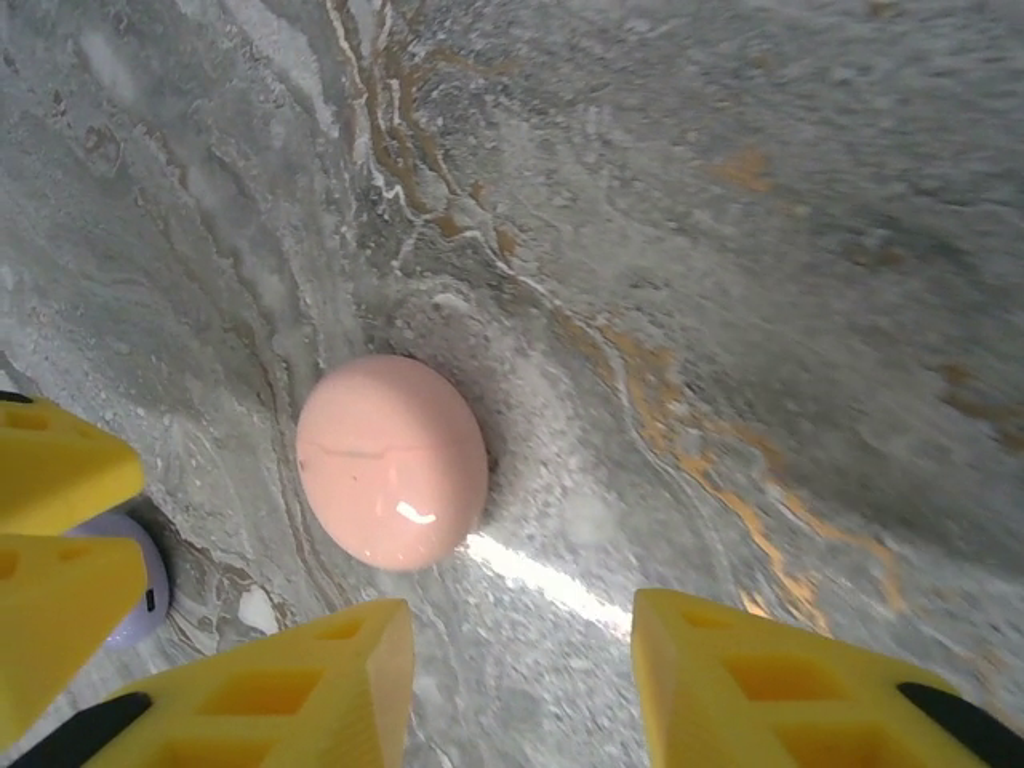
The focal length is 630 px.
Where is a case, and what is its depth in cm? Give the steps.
Position in the image: (392, 463)
Endpoints: (358, 359), (427, 565)
Apparent size = sqrt((427 - 358)**2 + (565 - 359)**2) = 217 px
True size ~ 4.8 cm
Depth = focal length * true size / apparent size = 630 * 4.8 / 217 = 13.9 cm
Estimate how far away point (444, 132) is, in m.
0.134
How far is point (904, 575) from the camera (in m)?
0.103
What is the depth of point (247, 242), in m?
0.173
